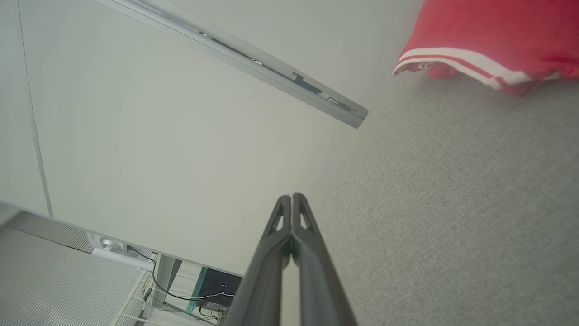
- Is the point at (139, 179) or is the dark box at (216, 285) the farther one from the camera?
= dark box at (216, 285)
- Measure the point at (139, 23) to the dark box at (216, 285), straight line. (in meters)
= 1.553
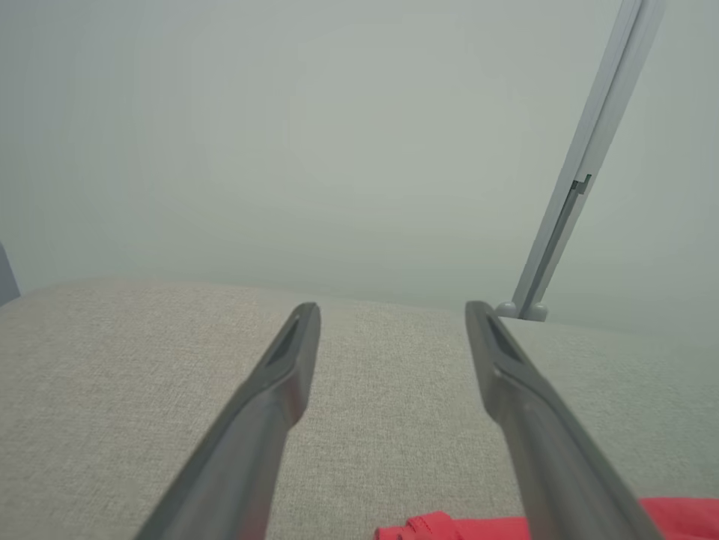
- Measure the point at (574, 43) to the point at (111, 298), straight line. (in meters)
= 0.679
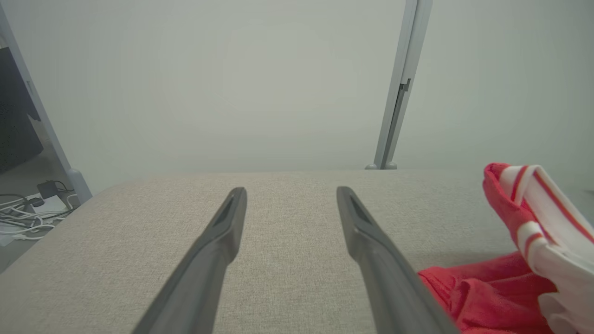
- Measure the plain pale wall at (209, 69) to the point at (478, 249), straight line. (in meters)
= 0.658
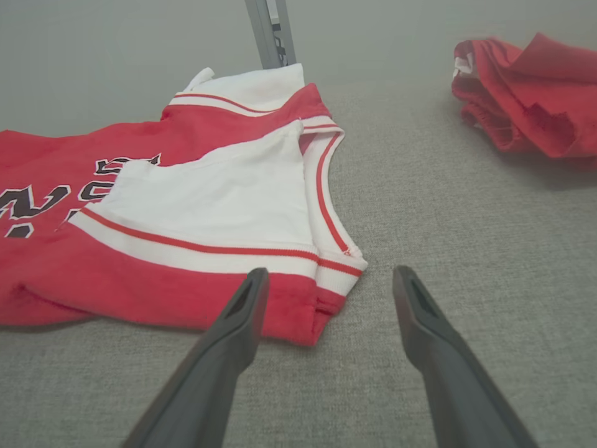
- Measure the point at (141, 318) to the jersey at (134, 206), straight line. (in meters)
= 0.072
